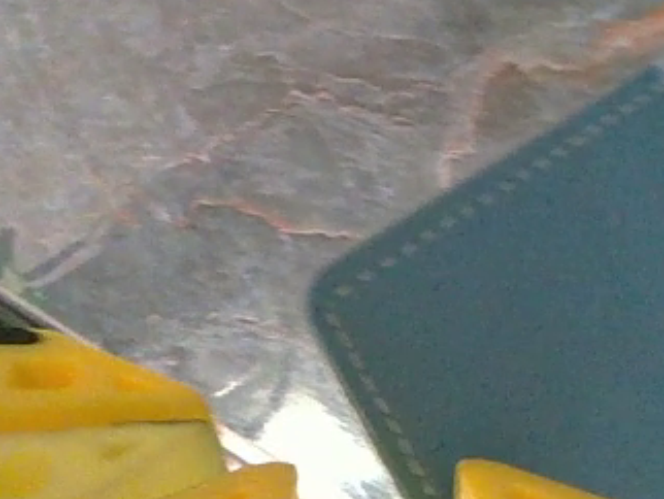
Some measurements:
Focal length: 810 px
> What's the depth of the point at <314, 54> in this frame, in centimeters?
17
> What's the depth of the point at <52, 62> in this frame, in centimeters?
25
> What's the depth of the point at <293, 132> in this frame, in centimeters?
19
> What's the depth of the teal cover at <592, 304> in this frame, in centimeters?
11
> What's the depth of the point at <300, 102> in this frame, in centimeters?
18
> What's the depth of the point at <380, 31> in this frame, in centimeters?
15
